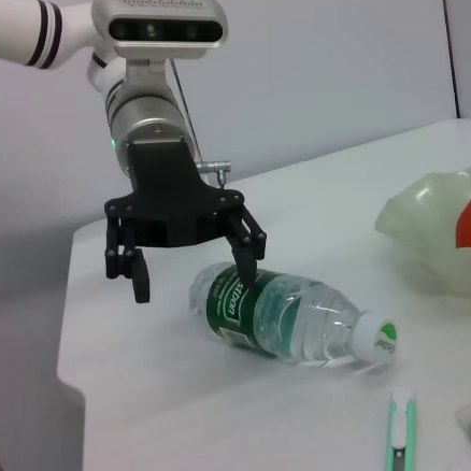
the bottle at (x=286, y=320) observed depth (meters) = 0.46
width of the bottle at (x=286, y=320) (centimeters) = 6
